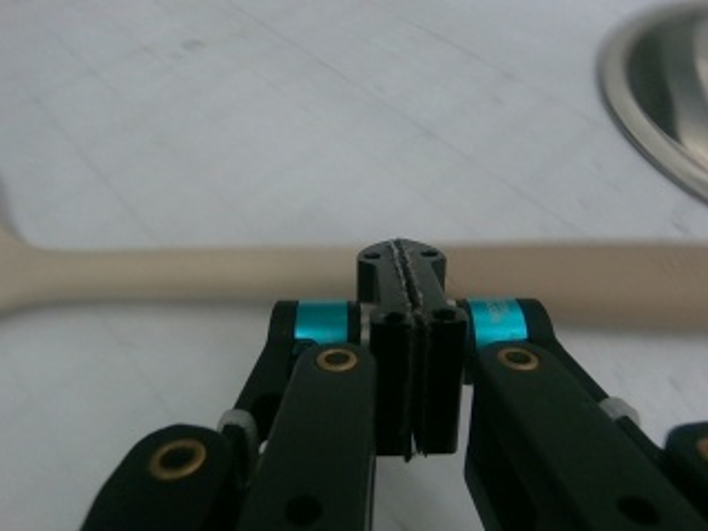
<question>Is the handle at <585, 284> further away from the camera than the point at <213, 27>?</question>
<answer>No.</answer>
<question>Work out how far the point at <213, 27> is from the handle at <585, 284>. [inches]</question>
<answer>Just about 7.2in.</answer>
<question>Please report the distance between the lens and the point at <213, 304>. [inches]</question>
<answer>It's roughly 5.2in from the lens.</answer>
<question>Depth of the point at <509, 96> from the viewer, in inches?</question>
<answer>It's about 7.0in away.</answer>
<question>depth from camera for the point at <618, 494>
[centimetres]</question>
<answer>4.7cm, roughly.</answer>
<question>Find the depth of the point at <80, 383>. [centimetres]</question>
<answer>Around 12.0cm.</answer>
